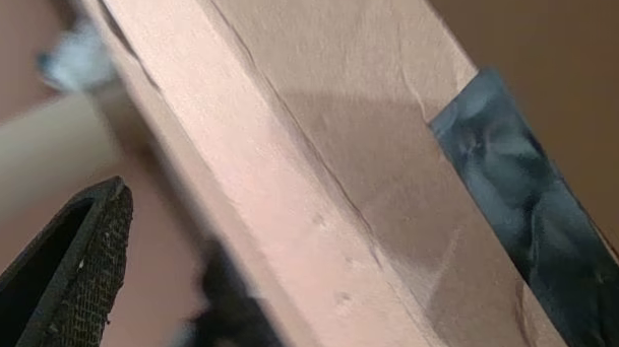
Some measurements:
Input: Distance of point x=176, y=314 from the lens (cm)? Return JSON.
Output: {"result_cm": 146.0}
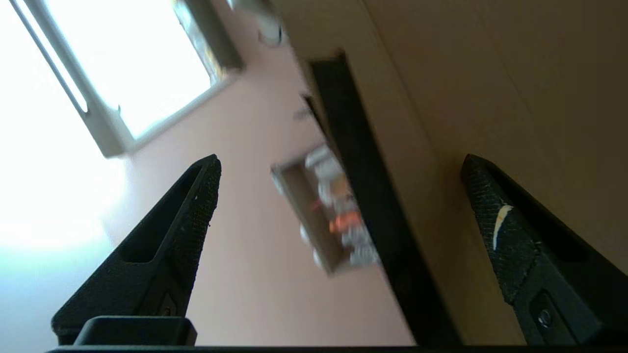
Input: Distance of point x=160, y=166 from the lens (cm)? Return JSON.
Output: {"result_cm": 169.5}
